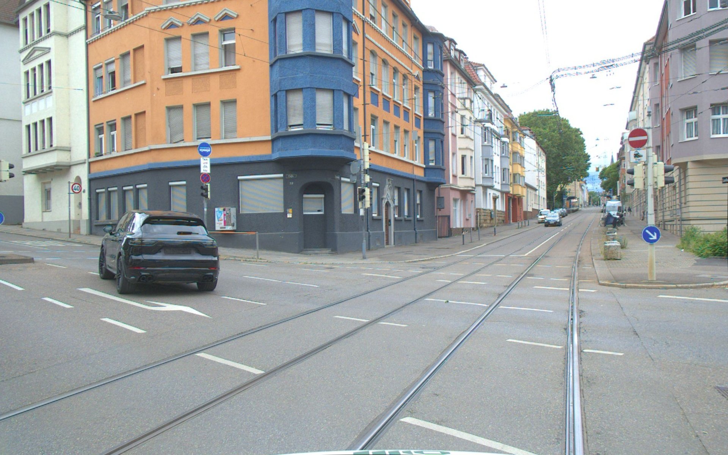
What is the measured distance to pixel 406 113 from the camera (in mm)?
39700

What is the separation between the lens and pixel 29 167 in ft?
132

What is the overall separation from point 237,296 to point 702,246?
17.9 metres

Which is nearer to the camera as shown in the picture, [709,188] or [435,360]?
[435,360]

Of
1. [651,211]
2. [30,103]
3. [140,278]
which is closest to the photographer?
[140,278]

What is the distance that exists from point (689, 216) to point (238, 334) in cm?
3291

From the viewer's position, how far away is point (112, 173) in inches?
1339

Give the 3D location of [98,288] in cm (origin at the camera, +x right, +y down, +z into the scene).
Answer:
(-599, 135, 1349)

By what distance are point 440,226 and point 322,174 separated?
24251 millimetres

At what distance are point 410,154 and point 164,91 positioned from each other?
53.0 feet

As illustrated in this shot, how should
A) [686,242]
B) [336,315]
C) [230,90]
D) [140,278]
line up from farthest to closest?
1. [230,90]
2. [686,242]
3. [140,278]
4. [336,315]

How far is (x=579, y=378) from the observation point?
6.26 metres

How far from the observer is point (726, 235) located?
22648mm

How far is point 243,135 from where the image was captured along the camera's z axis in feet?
95.8

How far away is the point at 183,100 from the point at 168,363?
2545 cm

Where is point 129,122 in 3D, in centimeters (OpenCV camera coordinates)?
(-1307, -527, 3333)

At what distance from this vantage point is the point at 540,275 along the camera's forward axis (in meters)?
17.7

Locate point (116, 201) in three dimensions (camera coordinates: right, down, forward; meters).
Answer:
(-14.30, -1.17, 34.50)

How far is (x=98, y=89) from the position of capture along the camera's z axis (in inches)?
1407

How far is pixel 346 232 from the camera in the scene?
97.7ft

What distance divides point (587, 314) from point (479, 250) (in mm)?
21446

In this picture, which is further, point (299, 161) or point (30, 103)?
point (30, 103)

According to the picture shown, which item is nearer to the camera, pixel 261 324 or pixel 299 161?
pixel 261 324
